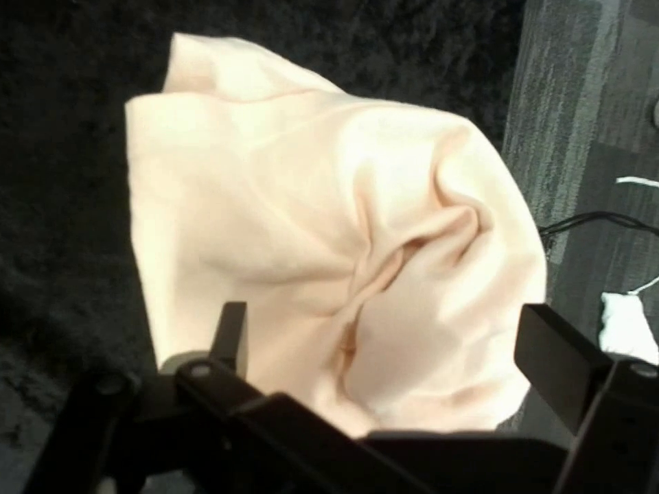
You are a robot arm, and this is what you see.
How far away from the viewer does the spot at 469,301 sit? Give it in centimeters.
Its depth is about 20.4 cm.

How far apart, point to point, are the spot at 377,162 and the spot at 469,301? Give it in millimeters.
Somewhere around 67 mm.

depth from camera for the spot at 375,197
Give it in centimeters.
Looks like 20.9 cm.

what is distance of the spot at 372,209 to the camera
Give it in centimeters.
The depth is 20.9 cm.

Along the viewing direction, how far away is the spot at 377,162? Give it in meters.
Roughly 0.209 m.

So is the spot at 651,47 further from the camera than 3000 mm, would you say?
No

